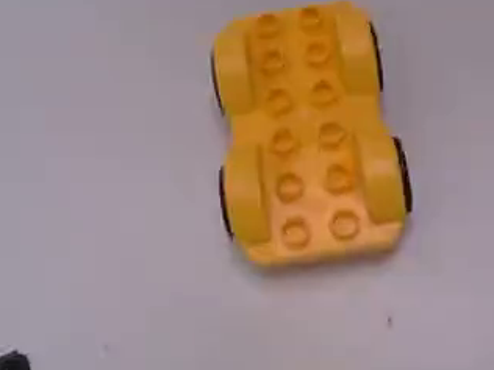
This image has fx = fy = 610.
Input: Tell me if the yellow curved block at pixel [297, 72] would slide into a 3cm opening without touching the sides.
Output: No
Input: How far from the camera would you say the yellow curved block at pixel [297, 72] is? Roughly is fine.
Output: The camera is 22cm from the yellow curved block at pixel [297, 72].
